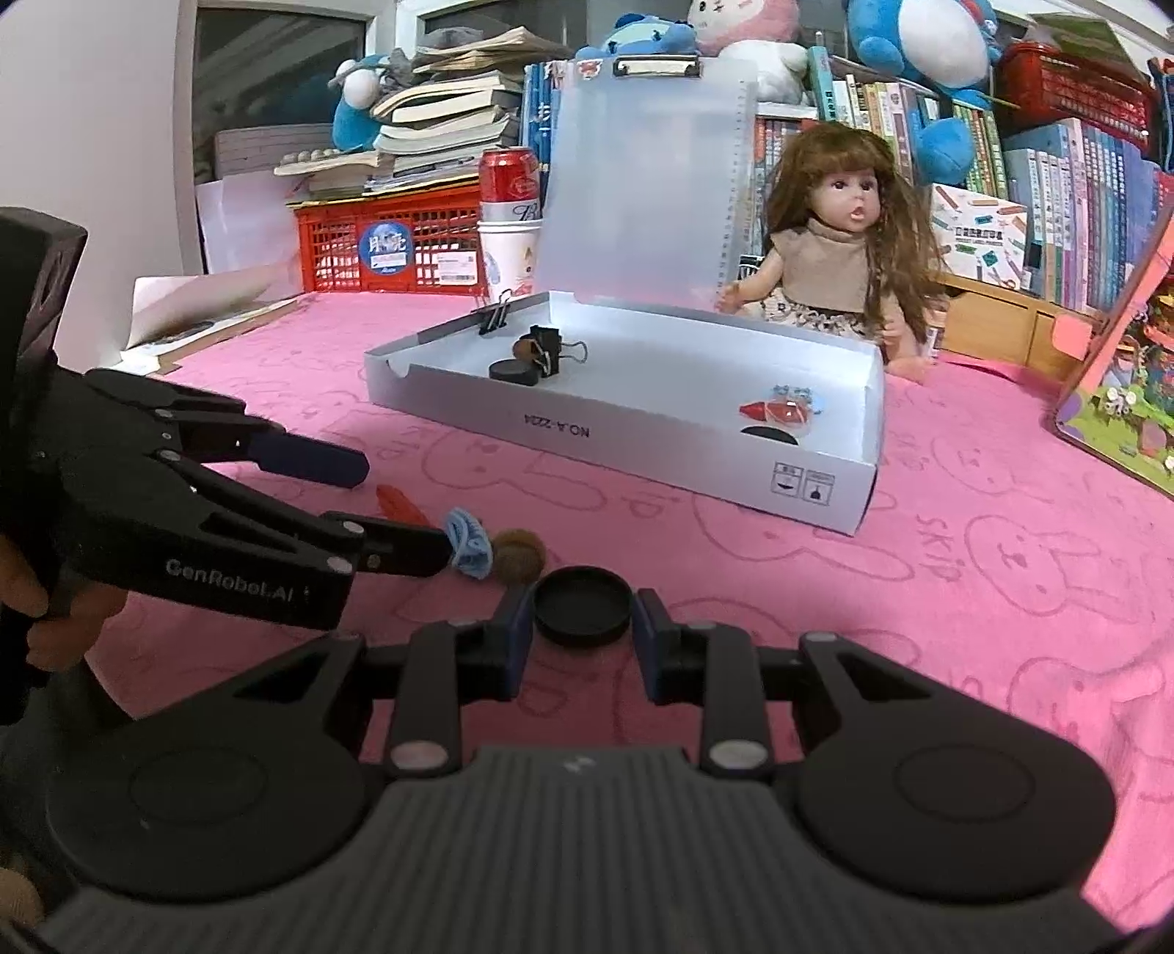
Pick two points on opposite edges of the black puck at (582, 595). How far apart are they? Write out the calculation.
Real span ≈ 2.6 cm
Endpoints: (582, 566), (582, 648)
Span in pixels = 648 - 566 = 82 px
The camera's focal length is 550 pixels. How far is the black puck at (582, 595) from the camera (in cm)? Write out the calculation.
Depth = focal length × real span / span in pixels = 550 × 2.6 / 82 = 17.4 cm
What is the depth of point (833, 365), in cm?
39.2
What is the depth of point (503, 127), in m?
0.547
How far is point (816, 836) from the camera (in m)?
0.042
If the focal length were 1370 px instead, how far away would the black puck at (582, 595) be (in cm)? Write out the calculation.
Depth = focal length × real span / span in pixels = 1370 × 2.6 / 82 = 43.4 cm
